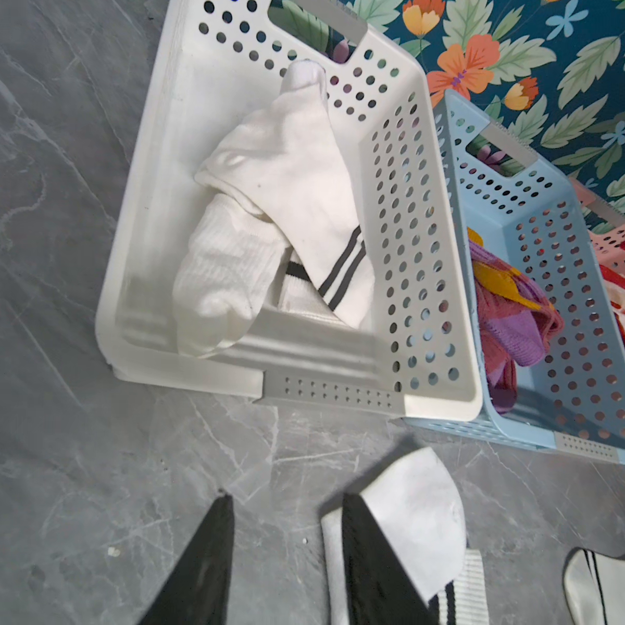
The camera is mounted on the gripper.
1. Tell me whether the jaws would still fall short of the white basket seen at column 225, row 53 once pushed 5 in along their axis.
yes
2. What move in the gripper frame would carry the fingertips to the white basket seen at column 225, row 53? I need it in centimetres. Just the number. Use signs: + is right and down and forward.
-5.8, -13.9, 29.5
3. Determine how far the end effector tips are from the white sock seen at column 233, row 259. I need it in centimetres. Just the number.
15.2
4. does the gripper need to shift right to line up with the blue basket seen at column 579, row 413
yes
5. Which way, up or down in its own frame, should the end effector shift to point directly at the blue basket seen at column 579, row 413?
down
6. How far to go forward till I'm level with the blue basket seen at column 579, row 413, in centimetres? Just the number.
19.8
